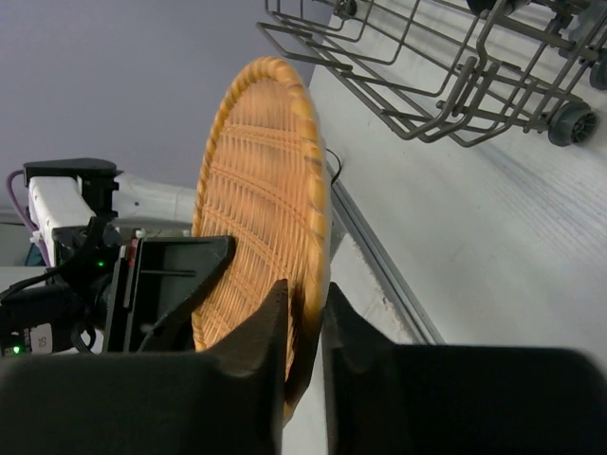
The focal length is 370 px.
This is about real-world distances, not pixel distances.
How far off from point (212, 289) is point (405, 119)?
195 millimetres

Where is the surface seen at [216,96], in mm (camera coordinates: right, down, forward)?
(-194, -283, 786)

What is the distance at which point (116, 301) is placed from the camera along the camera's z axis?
254 millimetres

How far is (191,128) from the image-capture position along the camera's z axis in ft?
2.67

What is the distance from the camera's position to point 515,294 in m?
0.35

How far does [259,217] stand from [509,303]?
280mm

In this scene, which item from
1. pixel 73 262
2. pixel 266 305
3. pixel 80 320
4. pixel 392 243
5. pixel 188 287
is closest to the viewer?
pixel 266 305

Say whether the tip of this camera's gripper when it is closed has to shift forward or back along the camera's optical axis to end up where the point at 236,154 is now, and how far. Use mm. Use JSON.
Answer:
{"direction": "forward", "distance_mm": 65}

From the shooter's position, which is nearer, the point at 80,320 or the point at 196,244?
the point at 196,244

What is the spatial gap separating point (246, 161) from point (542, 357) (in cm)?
18.6

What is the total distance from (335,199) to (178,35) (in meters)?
0.42

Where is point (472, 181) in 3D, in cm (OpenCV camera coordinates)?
(17.5, -5.2, 39.6)

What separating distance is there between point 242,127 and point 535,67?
0.942 feet

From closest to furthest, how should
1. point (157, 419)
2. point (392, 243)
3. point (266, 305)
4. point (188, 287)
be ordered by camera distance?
point (157, 419), point (266, 305), point (188, 287), point (392, 243)

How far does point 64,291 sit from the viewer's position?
286mm

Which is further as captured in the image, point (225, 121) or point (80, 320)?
point (80, 320)

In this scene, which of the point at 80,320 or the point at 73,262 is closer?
the point at 80,320

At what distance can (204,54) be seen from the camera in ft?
2.38

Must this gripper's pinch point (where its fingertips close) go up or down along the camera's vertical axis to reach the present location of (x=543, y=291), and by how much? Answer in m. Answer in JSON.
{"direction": "down", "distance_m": 0.030}

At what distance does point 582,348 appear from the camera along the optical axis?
11.58 inches

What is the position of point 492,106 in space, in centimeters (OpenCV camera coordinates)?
(18.8, -12.6, 37.7)

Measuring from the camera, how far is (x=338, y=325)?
0.311 feet

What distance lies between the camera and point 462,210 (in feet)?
1.33

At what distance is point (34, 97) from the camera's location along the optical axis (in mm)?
664

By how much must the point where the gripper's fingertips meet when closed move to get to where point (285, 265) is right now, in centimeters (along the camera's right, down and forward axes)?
(-0.8, -0.8, 1.2)

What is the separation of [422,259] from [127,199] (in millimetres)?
437

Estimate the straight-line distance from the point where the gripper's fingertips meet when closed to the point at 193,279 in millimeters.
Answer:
113
